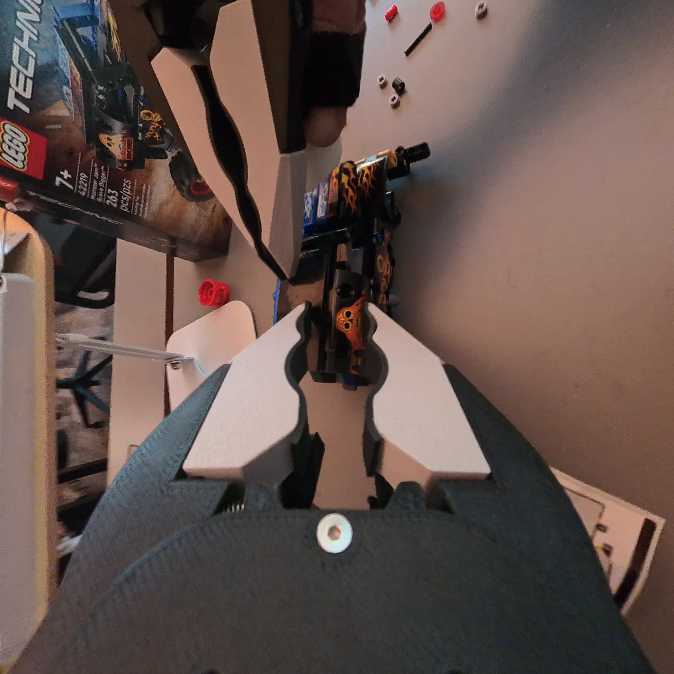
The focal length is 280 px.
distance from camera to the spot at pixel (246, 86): 101 millimeters.
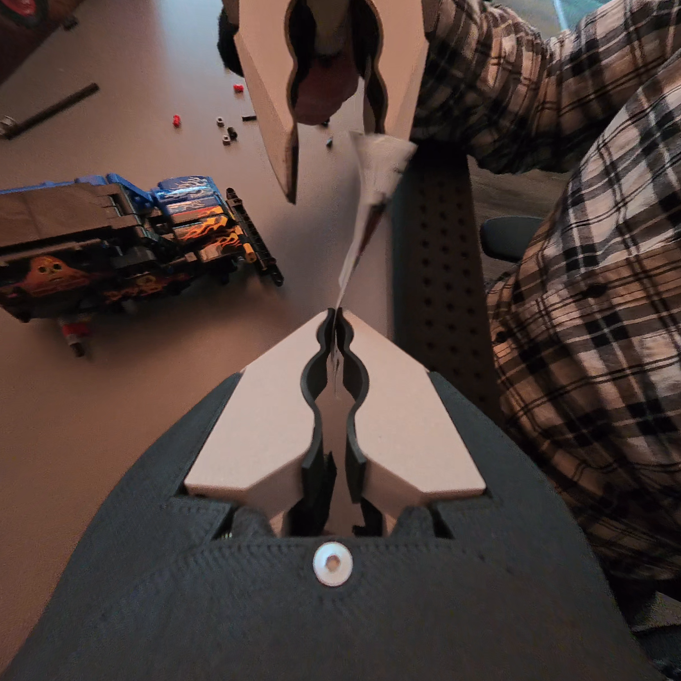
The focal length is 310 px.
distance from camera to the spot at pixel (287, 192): 139 millimeters.
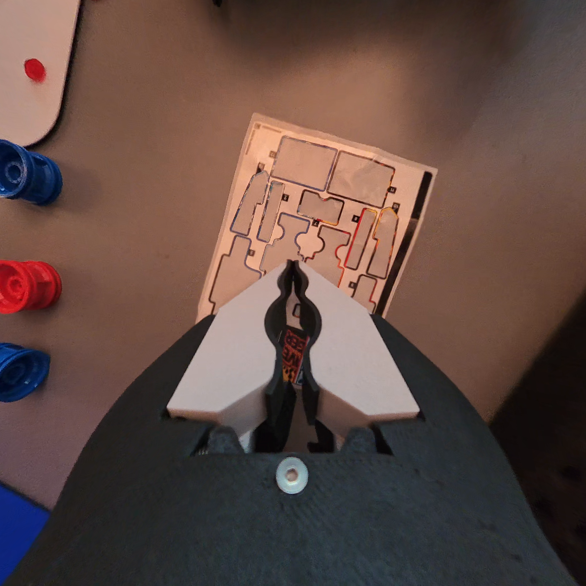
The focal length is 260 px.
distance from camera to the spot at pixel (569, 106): 133 millimeters.
